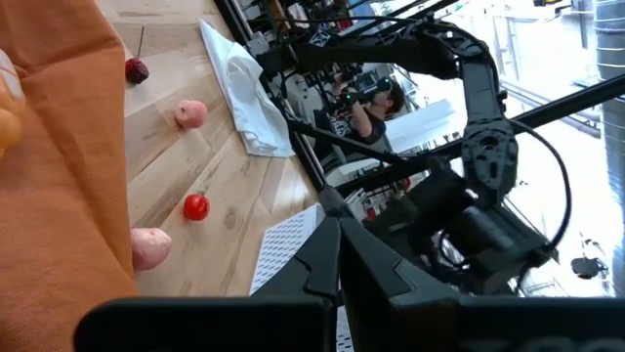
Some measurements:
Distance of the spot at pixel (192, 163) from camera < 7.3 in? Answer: no
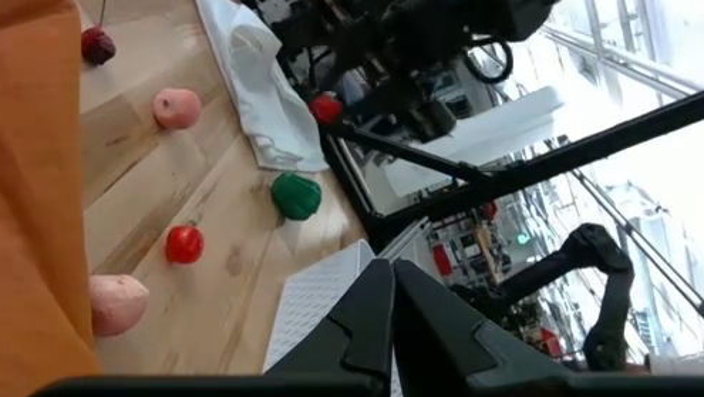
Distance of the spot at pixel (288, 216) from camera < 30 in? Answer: yes
